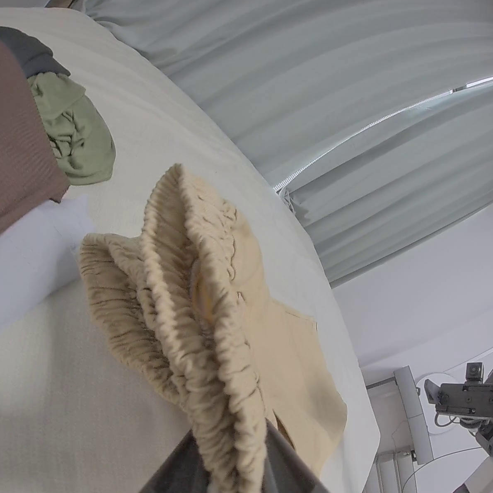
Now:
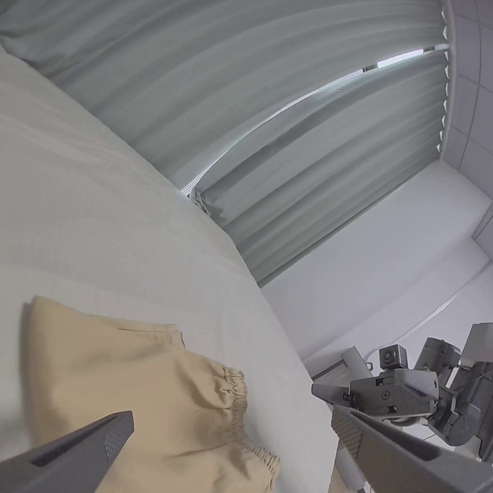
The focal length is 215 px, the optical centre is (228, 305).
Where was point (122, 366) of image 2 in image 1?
[288, 338]
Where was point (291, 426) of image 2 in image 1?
[353, 416]
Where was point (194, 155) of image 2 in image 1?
[290, 157]
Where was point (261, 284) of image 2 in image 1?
[332, 286]
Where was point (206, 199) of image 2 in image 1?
[294, 199]
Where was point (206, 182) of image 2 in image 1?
[296, 183]
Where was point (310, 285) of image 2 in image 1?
[377, 296]
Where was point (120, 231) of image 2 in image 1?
[256, 231]
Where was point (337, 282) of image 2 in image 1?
[404, 298]
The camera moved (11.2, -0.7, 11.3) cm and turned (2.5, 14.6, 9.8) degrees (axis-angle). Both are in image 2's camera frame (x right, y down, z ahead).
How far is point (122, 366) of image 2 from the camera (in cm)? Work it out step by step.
In image 1: (288, 338)
Lens distortion: too large to triangulate
Depth ~ 18.0 cm
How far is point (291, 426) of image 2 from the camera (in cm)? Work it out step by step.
In image 1: (353, 416)
Lens distortion: too large to triangulate
Depth ~ 47.0 cm
